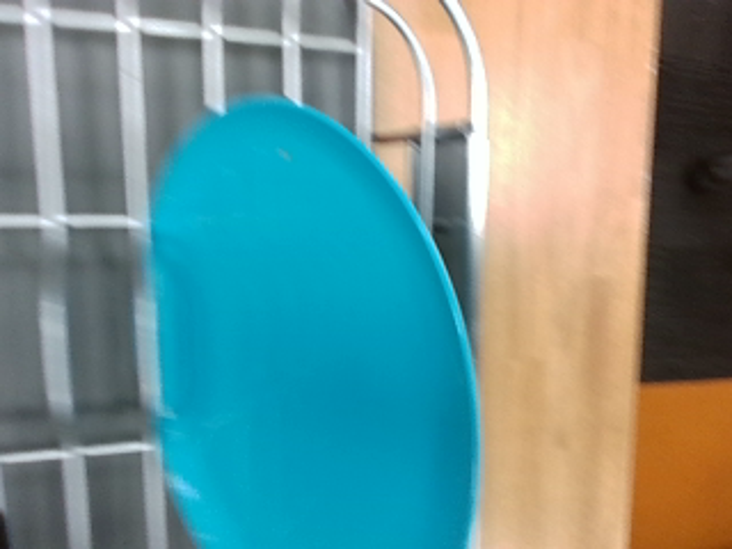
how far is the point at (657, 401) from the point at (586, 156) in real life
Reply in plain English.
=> Taking depth into account, the point at (586, 156) and the point at (657, 401) are 108.0cm apart.
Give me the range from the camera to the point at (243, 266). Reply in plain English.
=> The point at (243, 266) lies at roughly 25.0cm from the camera.
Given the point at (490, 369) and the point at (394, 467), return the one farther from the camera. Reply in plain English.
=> Between the point at (394, 467) and the point at (490, 369), the one that lies farther from the camera is the point at (490, 369).
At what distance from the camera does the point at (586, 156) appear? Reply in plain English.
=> The camera's distance to the point at (586, 156) comes out to 39.3cm.
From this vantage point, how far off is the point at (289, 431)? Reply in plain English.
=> Relative to the camera, the point at (289, 431) sits at a depth of 24.7cm.
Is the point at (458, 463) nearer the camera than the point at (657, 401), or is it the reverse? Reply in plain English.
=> Looking at the point at (458, 463) and the point at (657, 401), the camera sits closer to the point at (458, 463).
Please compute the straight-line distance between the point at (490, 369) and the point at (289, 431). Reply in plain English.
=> The vector from the point at (490, 369) to the point at (289, 431) has a length of 17.3cm.
